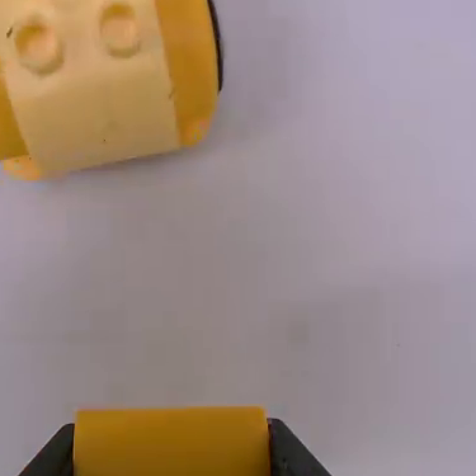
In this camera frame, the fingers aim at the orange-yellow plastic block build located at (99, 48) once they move up.
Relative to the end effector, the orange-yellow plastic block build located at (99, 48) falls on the left.
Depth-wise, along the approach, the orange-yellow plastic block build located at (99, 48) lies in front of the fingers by 3cm.
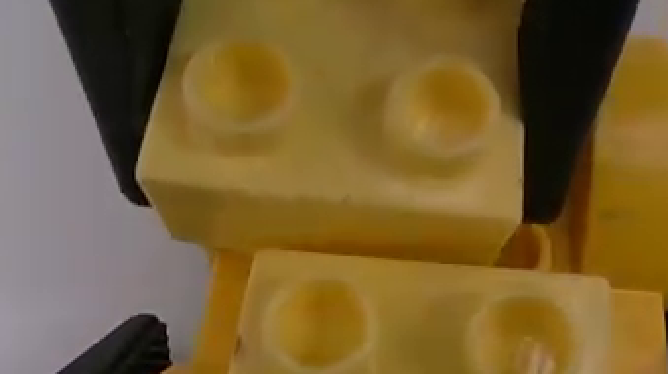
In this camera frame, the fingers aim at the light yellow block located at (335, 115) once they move up.
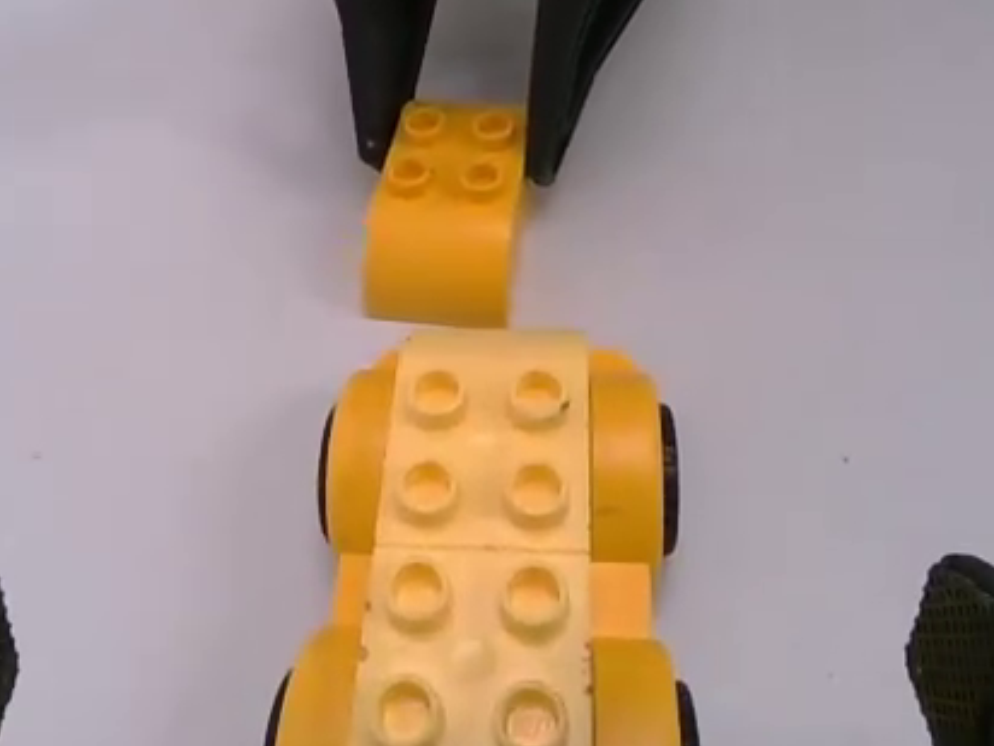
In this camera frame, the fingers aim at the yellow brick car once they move down.
